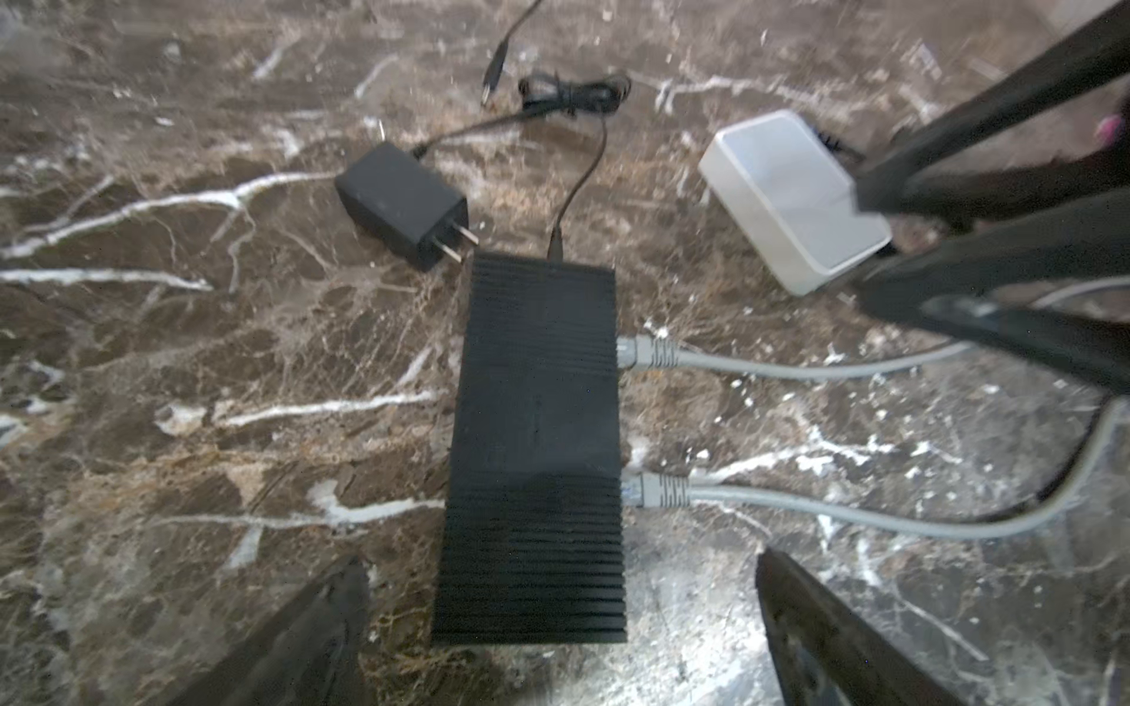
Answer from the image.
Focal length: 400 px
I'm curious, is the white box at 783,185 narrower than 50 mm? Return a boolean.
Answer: False
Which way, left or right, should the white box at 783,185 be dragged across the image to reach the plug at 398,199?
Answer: Left.
